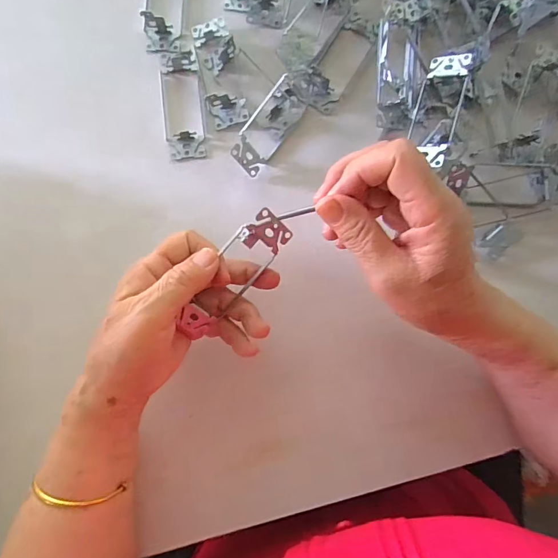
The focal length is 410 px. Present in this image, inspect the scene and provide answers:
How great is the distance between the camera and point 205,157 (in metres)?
0.383

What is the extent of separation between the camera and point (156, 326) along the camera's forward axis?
0.860ft

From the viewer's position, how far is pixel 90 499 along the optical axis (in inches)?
11.02

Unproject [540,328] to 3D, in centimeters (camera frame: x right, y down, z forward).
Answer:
(17.4, 3.3, 27.9)

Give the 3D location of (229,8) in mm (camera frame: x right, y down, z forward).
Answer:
(-49, -260, 407)

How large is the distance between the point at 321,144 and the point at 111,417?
29.1 cm

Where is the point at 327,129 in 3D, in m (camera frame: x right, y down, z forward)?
(0.044, -0.137, 0.388)

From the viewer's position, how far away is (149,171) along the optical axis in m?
0.381

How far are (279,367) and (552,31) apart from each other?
1.366 feet

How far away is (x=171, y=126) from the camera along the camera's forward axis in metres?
0.386

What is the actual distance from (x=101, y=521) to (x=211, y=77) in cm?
39.0

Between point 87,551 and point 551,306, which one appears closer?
point 87,551

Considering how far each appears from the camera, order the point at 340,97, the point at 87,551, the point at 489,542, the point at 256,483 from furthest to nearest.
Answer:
the point at 340,97 > the point at 256,483 > the point at 87,551 > the point at 489,542

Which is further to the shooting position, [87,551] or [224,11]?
[224,11]

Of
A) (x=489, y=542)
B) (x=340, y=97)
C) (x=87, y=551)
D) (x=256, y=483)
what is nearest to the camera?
(x=489, y=542)

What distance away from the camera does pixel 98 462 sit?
28.2cm

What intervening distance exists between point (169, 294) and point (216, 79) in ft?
0.783

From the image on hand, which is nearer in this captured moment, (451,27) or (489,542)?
(489,542)

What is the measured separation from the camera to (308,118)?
390mm

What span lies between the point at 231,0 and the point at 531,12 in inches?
10.69

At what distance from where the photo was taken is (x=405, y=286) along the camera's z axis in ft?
0.832

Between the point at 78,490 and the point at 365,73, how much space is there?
42.3cm

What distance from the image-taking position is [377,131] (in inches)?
15.34
